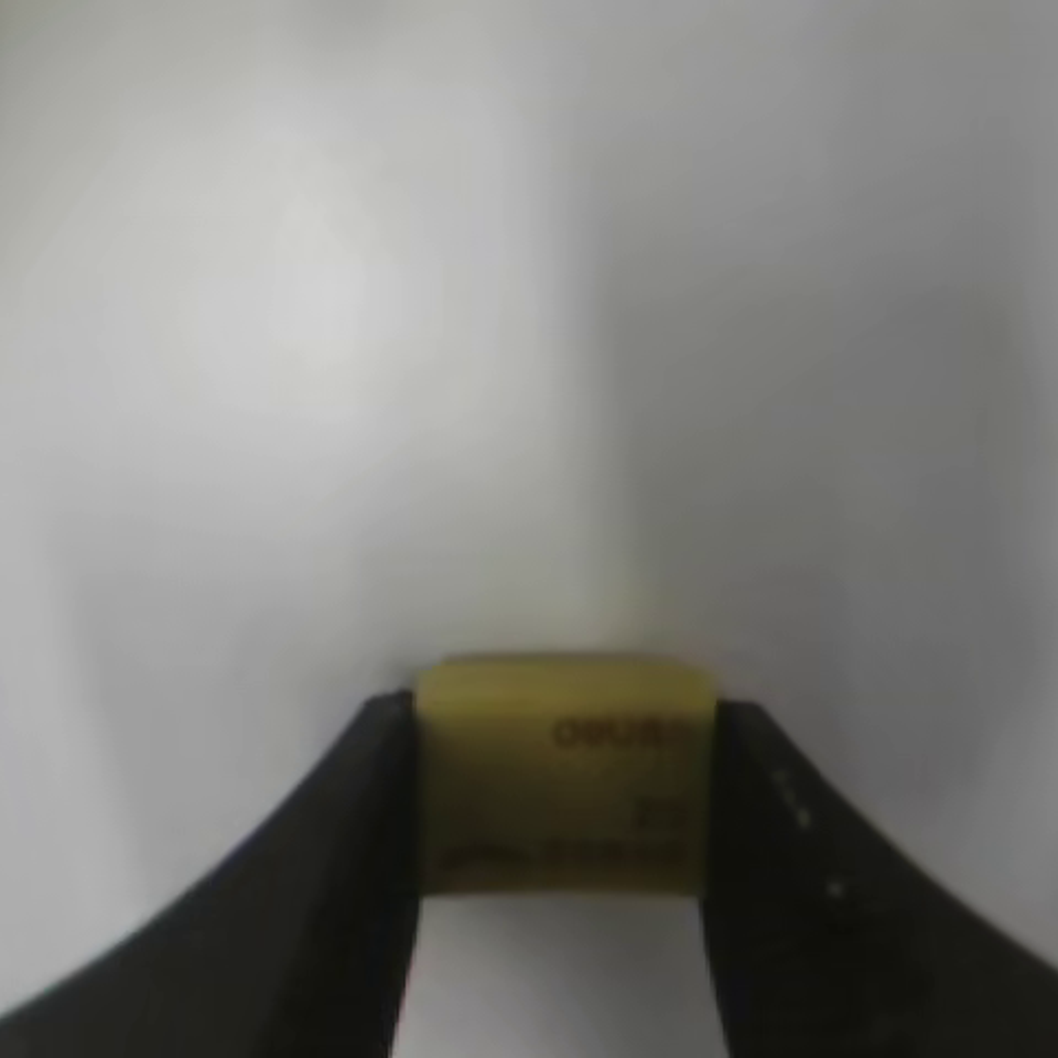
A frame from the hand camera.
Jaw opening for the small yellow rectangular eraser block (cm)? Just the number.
2.9
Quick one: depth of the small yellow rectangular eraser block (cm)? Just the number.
10.9
